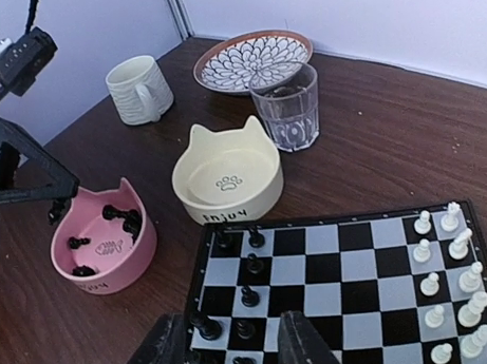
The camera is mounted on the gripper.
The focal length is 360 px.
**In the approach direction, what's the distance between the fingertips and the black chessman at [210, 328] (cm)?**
12.3 cm

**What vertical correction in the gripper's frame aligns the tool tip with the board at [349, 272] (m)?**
0.138 m down

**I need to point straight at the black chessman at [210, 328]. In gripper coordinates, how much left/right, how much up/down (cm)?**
1.5 cm left and 16.9 cm down

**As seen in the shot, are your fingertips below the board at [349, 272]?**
yes

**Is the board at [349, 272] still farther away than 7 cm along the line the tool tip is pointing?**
yes

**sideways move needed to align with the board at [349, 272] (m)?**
0.107 m right

